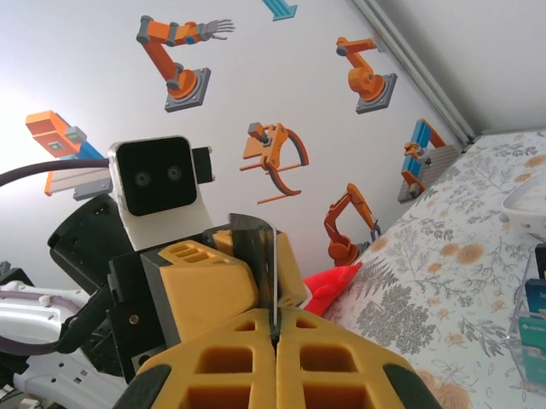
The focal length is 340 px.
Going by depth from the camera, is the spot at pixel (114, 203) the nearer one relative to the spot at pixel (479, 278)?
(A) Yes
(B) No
A
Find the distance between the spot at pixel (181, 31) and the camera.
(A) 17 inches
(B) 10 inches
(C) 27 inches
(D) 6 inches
C
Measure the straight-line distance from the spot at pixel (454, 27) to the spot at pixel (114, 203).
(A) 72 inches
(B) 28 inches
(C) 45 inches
B
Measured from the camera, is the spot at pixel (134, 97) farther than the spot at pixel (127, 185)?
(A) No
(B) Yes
B
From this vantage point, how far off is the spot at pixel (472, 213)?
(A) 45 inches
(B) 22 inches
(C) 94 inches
B
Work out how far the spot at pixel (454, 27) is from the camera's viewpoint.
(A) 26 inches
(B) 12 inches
A
